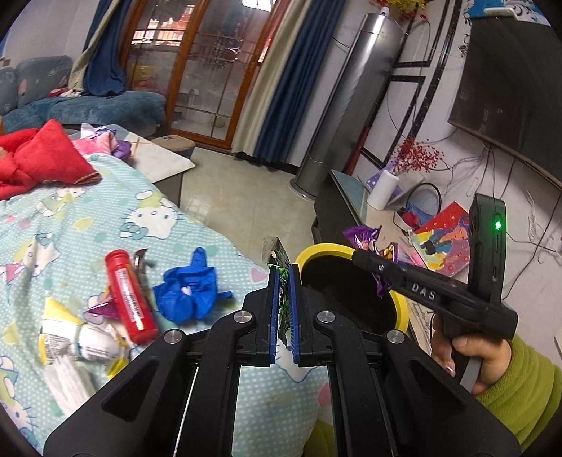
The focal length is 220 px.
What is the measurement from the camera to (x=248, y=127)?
1.89 m

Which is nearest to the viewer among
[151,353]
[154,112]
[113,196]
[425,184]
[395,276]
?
[151,353]

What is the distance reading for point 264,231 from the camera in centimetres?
135.6

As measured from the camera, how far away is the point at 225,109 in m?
2.04

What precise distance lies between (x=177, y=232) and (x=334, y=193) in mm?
1023

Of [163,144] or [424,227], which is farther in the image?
[163,144]

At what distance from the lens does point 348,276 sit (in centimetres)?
53.2

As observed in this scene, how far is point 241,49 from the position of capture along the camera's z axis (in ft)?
5.53

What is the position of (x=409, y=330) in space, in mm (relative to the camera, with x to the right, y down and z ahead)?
(337, 272, 468)

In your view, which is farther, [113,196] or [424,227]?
[424,227]

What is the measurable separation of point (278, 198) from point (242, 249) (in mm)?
702

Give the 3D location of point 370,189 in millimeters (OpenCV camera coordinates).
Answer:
(533, -228, 1240)

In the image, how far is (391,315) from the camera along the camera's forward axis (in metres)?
0.42

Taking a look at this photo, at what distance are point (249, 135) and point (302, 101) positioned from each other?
589 mm

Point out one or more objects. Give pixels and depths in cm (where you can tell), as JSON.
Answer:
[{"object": "yellow-rimmed black bin", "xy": [402, 305], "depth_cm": 41.2}, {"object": "red garment", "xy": [43, 158]}, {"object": "white-and-yellow tube", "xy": [80, 338]}, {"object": "dark green-and-black snack wrapper", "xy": [278, 260]}, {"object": "purple wrappers", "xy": [362, 237], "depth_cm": 22.4}, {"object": "Hello Kitty quilt", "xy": [101, 223], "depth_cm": 24.9}]

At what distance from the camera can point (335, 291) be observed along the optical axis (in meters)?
0.56

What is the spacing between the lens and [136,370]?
0.05 metres

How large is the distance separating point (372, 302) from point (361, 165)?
1.55 metres
